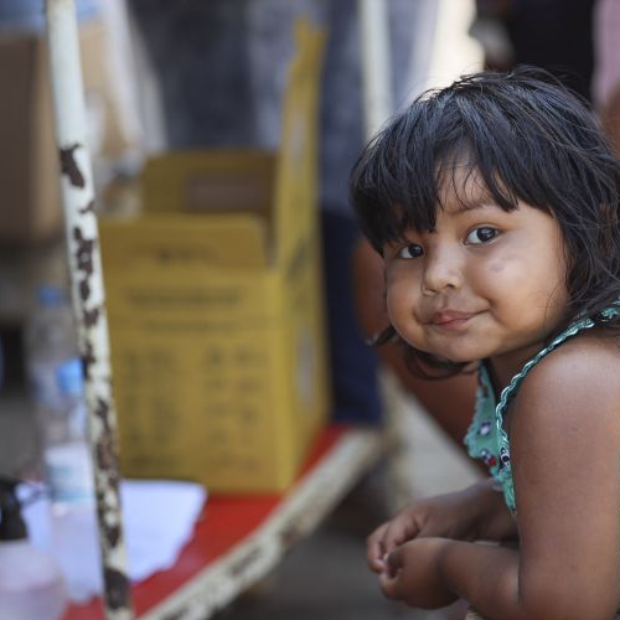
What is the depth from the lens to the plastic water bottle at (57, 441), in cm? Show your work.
Opposite edges: (41, 286), (89, 599)
Physical size across the line of sight ~ 25.1 cm
Apparent size = sqrt((89 - 41)**2 + (599 - 286)**2) = 317 px
Focal length ~ 2400 px
Depth = focal length * physical size / apparent size = 2400 * 25.1 / 317 = 190.0 cm
